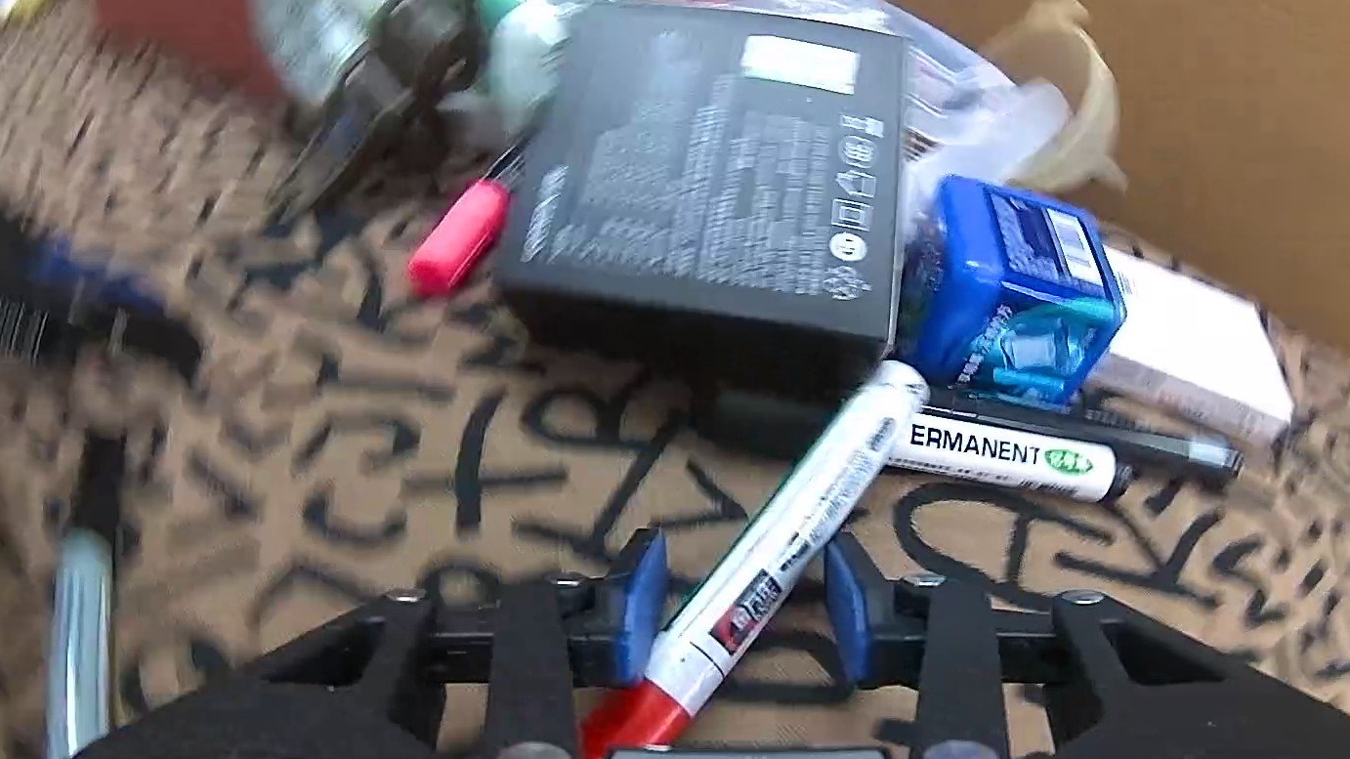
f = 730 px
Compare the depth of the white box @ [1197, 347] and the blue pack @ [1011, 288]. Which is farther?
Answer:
white box
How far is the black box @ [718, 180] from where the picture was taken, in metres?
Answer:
0.181
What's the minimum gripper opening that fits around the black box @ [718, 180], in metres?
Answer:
0.098
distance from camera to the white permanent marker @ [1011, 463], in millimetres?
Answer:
197
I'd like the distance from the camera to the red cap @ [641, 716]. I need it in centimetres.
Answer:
11.3
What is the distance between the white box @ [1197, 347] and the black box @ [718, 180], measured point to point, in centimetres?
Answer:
20.1
